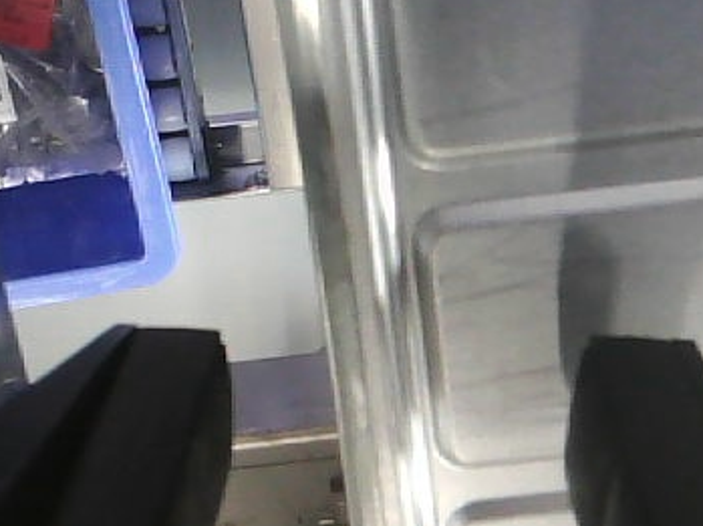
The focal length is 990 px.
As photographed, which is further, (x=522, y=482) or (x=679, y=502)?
(x=522, y=482)

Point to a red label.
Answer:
[3, 3]

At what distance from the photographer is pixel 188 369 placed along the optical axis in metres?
0.113

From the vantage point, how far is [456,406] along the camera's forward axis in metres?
0.132

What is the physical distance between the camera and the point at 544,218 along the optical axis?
0.121 meters

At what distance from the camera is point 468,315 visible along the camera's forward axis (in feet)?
0.415

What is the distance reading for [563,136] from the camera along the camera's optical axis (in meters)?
0.116

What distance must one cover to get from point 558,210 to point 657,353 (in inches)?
0.81

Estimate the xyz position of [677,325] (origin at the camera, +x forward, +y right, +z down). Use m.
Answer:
(0.126, 0.041, 0.008)

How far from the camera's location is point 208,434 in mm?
110

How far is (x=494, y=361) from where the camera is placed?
130 millimetres

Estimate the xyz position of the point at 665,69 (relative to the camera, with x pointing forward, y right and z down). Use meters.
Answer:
(0.113, 0.036, -0.022)

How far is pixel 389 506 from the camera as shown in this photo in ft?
0.442

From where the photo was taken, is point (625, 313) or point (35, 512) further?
point (625, 313)
